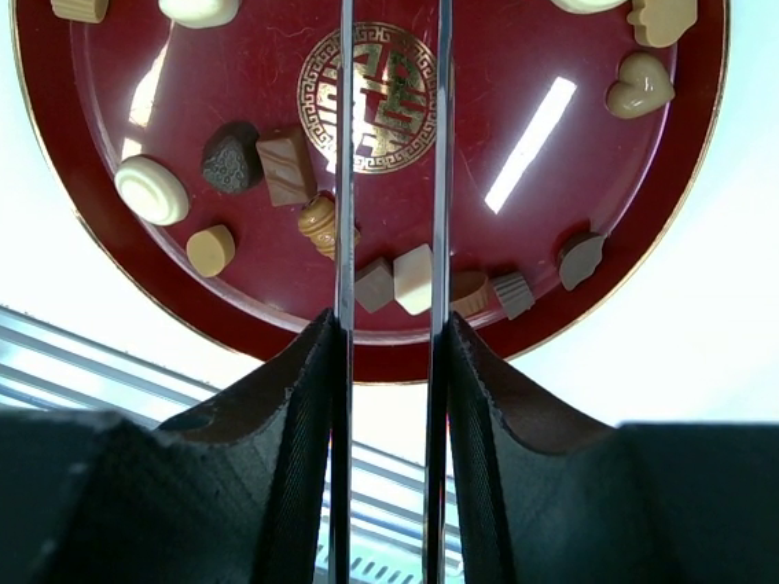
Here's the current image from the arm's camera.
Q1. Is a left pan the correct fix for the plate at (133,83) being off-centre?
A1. yes

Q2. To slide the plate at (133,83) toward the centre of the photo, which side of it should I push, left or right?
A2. left

